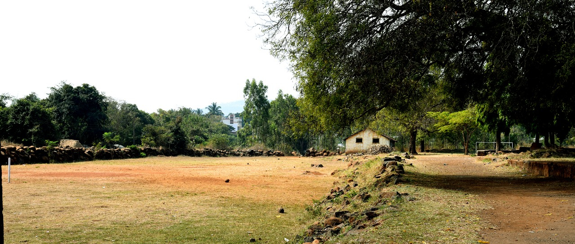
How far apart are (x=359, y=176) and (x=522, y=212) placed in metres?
11.4

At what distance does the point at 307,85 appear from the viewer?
533 inches

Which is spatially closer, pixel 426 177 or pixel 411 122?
pixel 426 177

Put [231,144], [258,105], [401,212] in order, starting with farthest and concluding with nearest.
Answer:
1. [231,144]
2. [258,105]
3. [401,212]

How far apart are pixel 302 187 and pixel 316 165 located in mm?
14420

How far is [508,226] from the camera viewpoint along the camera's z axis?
5.89 meters

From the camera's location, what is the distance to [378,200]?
31.7 ft

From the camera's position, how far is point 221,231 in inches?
336

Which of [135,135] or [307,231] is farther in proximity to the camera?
[135,135]

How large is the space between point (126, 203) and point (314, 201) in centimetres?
540

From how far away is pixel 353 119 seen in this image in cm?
1380

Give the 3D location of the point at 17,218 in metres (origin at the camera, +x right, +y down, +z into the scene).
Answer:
(-5.78, 2.07, 8.97)

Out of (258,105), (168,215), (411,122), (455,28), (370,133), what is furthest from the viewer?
(258,105)

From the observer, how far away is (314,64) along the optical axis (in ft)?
42.9

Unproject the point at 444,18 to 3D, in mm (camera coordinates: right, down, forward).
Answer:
(4131, -2724, 11008)

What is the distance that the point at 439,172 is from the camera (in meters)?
16.6

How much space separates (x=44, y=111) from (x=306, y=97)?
32410 millimetres

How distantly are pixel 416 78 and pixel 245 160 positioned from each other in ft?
104

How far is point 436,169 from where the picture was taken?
1781cm

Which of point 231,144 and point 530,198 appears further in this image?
point 231,144

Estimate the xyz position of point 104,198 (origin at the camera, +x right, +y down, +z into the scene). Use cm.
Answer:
(-536, 223, 1227)

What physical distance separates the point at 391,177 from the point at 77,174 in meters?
15.1

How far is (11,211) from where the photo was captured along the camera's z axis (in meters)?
9.72
